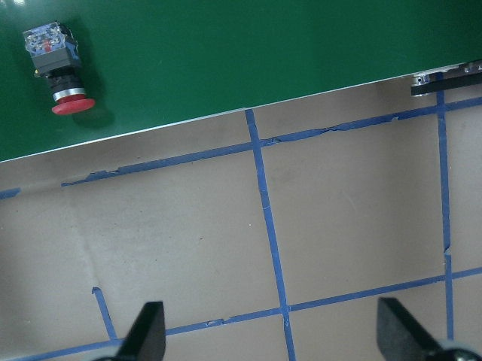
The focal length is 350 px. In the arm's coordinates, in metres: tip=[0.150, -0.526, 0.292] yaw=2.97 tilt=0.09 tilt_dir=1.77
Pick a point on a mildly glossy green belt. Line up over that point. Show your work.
Mildly glossy green belt: pixel (263, 44)
Spot straight below the gripper: (245, 186)
Gap right in the image ≈ 0.018 m
Gap up in the image ≈ 0.158 m
Image right, in the arm's axes = (cos(yaw), sin(yaw)) = (cos(2.97), sin(2.97)) = (-0.985, 0.171)
Image up, in the arm's axes = (-sin(yaw), cos(yaw)) = (-0.171, -0.985)
Move = gap right × image right + gap up × image up = 0.018 × (-0.985, 0.171) + 0.158 × (-0.171, -0.985) = (-0.045, -0.153) m
New position = tip + move = (0.150, -0.526) + (-0.045, -0.153) = (0.105, -0.679) m
Distance to move = √((-0.045)² + (-0.153)²) = 0.159 m
Lined up before moving (within 0.02 m)? 0.159 ≥ 0.02, so no
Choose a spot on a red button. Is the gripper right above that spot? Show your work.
Red button: pixel (60, 72)
Spot straight below the gripper: (245, 186)
Gap right in the image ≈ -0.176 m
Gap up in the image ≈ 0.132 m
Image right, in the arm's axes = (cos(yaw), sin(yaw)) = (cos(2.97), sin(2.97)) = (-0.985, 0.171)
Image up, in the arm's axes = (-sin(yaw), cos(yaw)) = (-0.171, -0.985)
Move = gap right × image right + gap up × image up = -0.176 × (-0.985, 0.171) + 0.132 × (-0.171, -0.985) = (0.151, -0.160) m
New position = tip + move = (0.150, -0.526) + (0.151, -0.160) = (0.301, -0.686) m
Distance to move = √(0.151² + (-0.160)²) = 0.220 m
Lined up (within 0.02 m)? 0.220 ≥ 0.02, so no
